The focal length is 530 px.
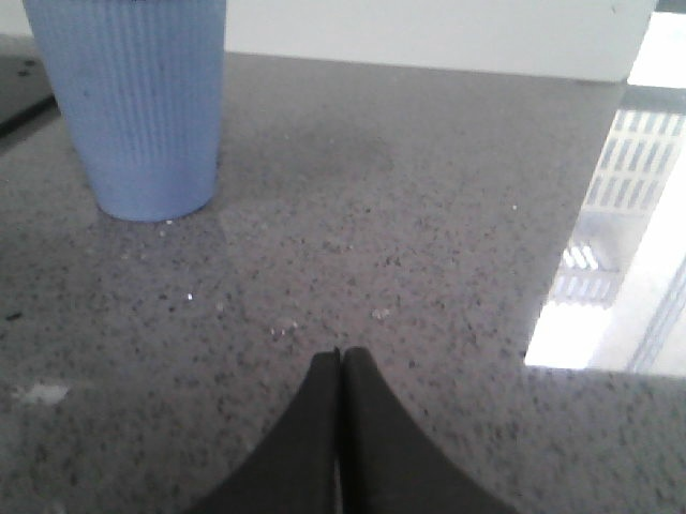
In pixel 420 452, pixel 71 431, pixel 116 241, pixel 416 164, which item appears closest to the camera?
pixel 420 452

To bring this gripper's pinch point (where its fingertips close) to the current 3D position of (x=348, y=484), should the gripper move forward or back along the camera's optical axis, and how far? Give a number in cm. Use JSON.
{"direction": "back", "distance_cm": 2.5}

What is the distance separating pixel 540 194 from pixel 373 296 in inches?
6.18

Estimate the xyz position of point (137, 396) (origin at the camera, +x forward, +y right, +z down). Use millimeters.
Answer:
(172, -65, 49)

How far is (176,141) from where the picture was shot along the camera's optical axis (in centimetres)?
24.5

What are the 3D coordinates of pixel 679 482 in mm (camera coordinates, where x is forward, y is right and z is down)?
(168, 107, 75)

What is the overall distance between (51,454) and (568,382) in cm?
17.4

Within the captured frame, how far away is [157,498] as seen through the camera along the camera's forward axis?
0.480 feet

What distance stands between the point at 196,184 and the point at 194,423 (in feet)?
0.45

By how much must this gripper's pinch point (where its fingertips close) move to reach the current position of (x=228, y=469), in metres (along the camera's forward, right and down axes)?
(0.039, -0.035, 0.034)

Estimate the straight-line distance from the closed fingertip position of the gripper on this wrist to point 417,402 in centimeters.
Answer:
7.4

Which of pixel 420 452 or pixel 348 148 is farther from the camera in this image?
pixel 348 148

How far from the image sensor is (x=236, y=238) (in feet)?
0.82

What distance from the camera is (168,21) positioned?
0.21m

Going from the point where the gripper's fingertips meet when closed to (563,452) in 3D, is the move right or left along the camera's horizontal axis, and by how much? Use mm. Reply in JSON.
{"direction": "right", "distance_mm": 70}

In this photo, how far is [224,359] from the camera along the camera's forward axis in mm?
189

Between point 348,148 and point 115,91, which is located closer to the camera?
point 115,91

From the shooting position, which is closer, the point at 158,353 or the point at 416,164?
the point at 158,353

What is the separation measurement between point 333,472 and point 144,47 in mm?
194

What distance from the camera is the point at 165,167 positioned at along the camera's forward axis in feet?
0.81

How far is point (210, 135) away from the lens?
10.13 inches

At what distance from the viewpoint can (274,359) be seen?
0.19m

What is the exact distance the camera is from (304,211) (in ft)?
0.91

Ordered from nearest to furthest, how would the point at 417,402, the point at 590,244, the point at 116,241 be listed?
the point at 417,402, the point at 116,241, the point at 590,244

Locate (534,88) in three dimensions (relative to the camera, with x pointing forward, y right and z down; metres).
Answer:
(0.503, 0.184, -0.148)

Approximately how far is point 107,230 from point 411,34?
381 millimetres

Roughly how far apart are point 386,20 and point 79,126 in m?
0.36
